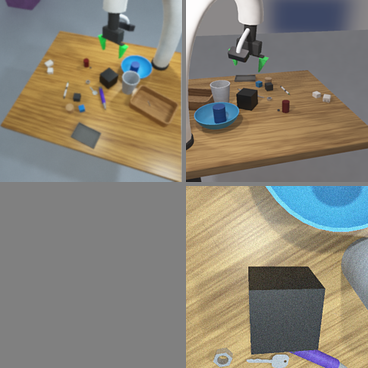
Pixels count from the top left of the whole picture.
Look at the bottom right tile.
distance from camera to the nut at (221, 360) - 0.28 m
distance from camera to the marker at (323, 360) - 0.28 m
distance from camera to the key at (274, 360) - 0.29 m
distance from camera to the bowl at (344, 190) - 0.22 m
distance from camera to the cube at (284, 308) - 0.20 m
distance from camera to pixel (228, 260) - 0.24 m
